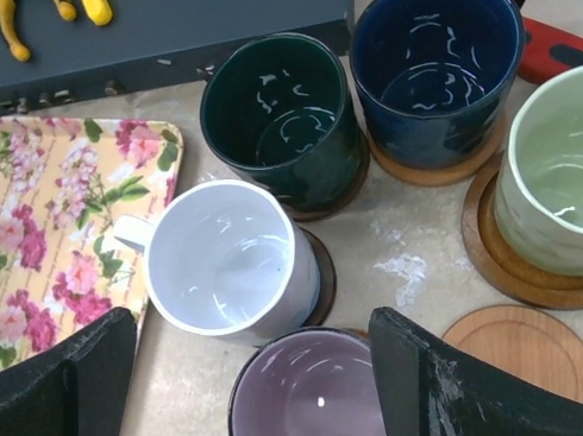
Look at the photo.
Prompt: Left or right in the image: which way should the reddish-brown coaster at 546,290 be moved to line up with the gripper?
A: right B: left
Response: B: left

Prompt: Quick one: in the image, is the white cup at 231,264 right of the reddish-brown coaster at 546,290 or left of it?
A: left B: right
Response: A: left

Prompt: For the reddish-brown coaster at 546,290 to end up at the dark teal cup at 280,130, does it shift right or left?
A: right B: left
Response: B: left

Prompt: Using the white cup at 231,264 as the anchor, which vertical direction in the image is the dark teal cup at 280,130? Pick up or down.
A: up B: down
Response: A: up

Prompt: On the screen, to get to the dark teal cup at 280,130, which vertical direction does the reddish-brown coaster at 546,290 need to take?
A: down B: up
Response: B: up

